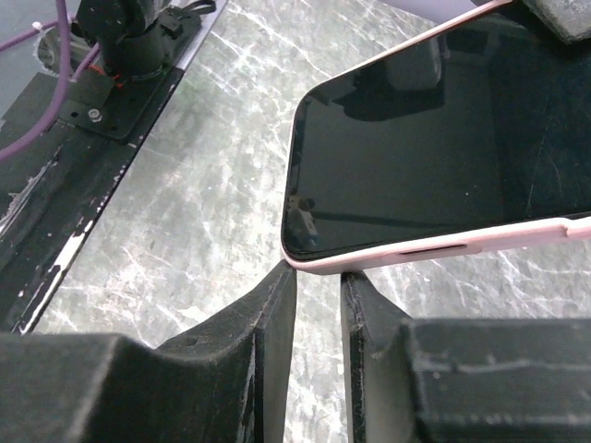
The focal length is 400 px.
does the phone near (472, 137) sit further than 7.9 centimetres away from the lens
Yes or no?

yes

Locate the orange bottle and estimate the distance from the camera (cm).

orange bottle not found

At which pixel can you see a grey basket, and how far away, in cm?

grey basket not visible

